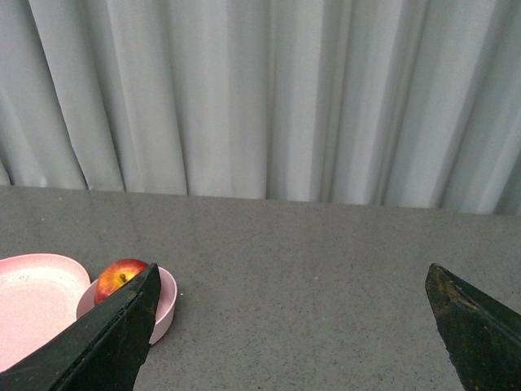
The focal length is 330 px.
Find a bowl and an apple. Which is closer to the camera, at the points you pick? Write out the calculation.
Bowl: pixel (168, 287), depth ≈ 41.5 cm
Apple: pixel (122, 270), depth ≈ 37.7 cm
Compare the depths: 37.7 < 41.5
Closer to the camera: apple
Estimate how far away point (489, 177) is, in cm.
65.2
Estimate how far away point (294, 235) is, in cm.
59.7
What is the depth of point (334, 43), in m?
0.573
